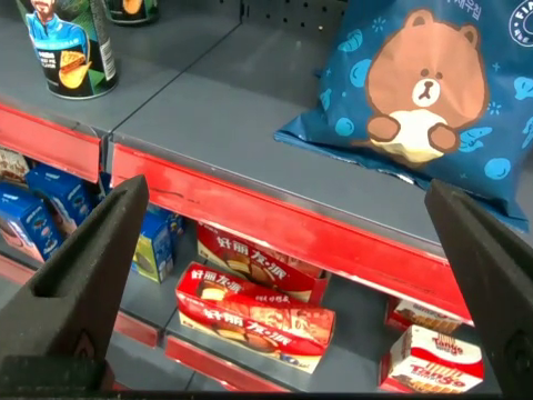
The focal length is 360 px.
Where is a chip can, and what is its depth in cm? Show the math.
Pixel: (63, 21)
Endpoints: (36, 52), (109, 38)
Size in the image = √((109 - 36)² + (52 - 38)²) = 74 px
Real size ≈ 6.2 cm
Distance from the camera = focal length × real size / size in the image = 360 × 6.2 / 74 = 30.2 cm
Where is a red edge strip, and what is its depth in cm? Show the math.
Pixel: (360, 256)
Endpoints: (285, 252), (301, 208)
Size in the image = √((301 - 285)² + (252 - 208)²) = 47 px
Real size ≈ 3.8 cm
Distance from the camera = focal length × real size / size in the image = 360 × 3.8 / 47 = 29.1 cm
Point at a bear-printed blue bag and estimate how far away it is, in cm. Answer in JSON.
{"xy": [449, 71], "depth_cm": 23.9}
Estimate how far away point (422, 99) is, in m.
0.248
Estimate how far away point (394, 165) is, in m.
0.294
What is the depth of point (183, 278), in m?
0.559
